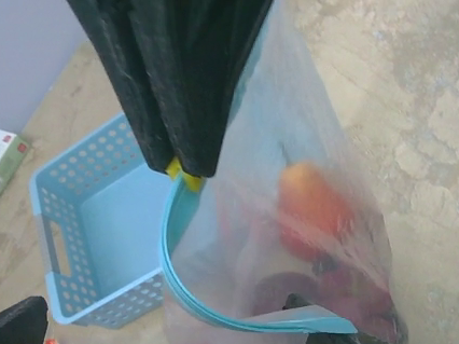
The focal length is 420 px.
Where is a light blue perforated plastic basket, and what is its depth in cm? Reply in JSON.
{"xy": [97, 195], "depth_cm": 56.7}
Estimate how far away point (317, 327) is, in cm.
11.4
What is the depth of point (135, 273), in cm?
49.2
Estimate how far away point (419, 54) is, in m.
0.45
